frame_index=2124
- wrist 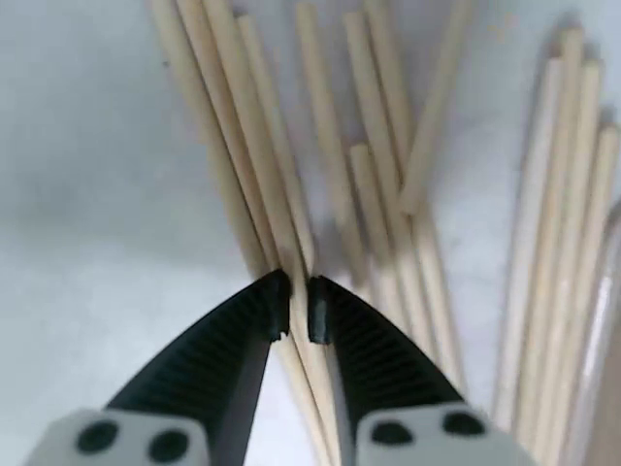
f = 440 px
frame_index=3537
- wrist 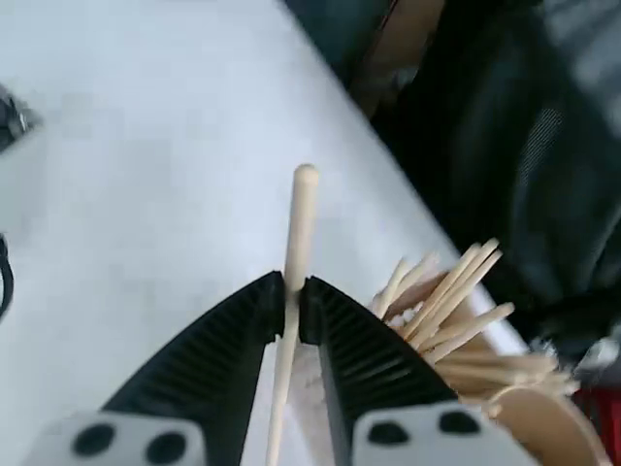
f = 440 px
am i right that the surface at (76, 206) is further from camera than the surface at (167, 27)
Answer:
No.
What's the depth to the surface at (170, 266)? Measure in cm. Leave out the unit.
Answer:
38.0
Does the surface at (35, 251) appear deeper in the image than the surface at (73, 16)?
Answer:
No.
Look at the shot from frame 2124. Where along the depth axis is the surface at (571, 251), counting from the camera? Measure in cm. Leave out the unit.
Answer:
14.7
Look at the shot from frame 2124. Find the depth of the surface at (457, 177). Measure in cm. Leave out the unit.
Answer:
13.6
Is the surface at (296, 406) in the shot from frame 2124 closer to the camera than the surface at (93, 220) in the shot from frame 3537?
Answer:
Yes.
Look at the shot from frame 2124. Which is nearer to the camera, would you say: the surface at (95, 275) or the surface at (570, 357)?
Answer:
surface at (95, 275)
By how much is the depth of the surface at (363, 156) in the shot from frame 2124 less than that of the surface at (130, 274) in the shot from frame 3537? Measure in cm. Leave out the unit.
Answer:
23.3
